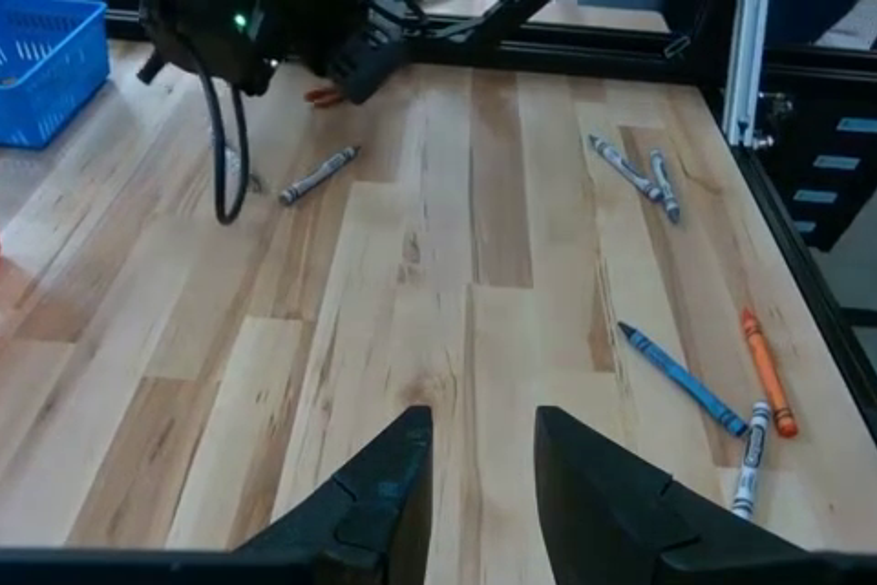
Q1. lateral offset of the grey crayon at pixel <348, 154> from the gripper fingers in cm?
A1. Approximately 8.0 cm to the left.

Q2. How far ahead of the fingertips is the grey crayon at pixel <348, 154>, measured along the gripper's pointing direction in cm?
A2. 38.7 cm from the fingertips.

Q3. Side of the orange crayon at pixel <757, 346> with respect to the end effector: left or right?
A3. Right, I think.

Q4. Is the blue crayon at pixel <726, 417> left or right of the robot hand?
A4. It's right for the blue crayon at pixel <726, 417>.

Q5. How far must the end effector move forward until its tips are level with the blue crayon at pixel <726, 417> in cm?
A5. Looks like 19.0 cm.

Q6. Up or down in my own frame, to aim at the grey crayon at pixel <348, 154>?
A6. Go up.

